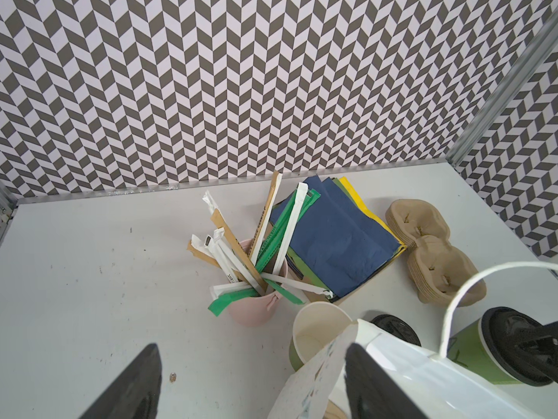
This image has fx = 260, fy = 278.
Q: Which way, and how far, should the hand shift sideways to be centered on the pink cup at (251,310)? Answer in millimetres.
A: Right: 15 mm.
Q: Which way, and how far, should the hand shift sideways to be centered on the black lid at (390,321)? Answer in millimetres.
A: Right: 246 mm.
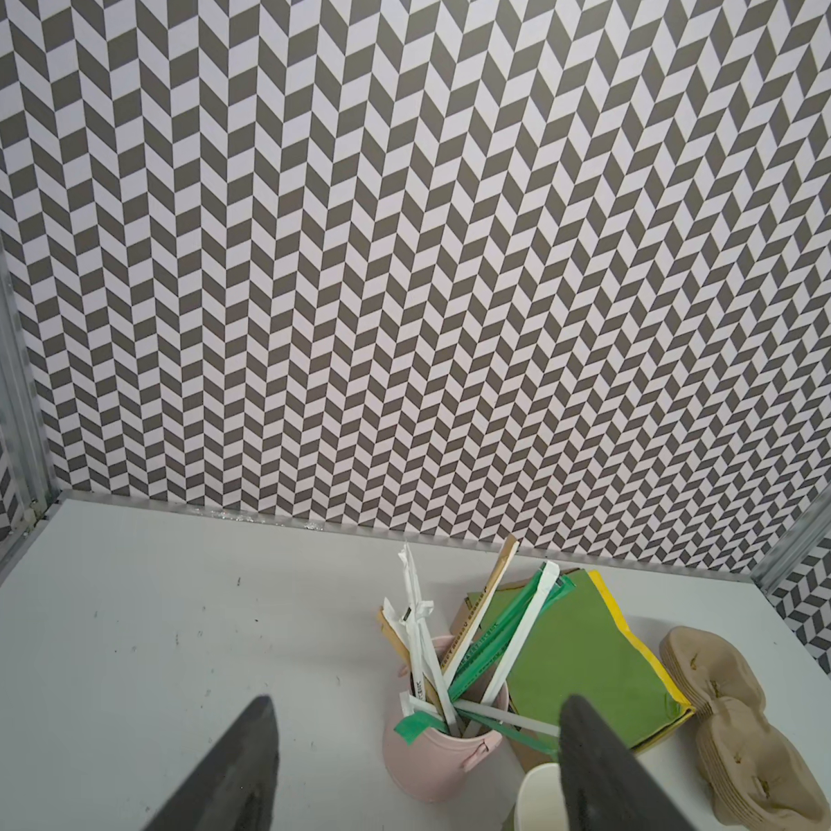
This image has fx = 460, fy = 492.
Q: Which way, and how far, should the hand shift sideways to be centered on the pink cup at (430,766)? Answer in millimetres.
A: Right: 26 mm.
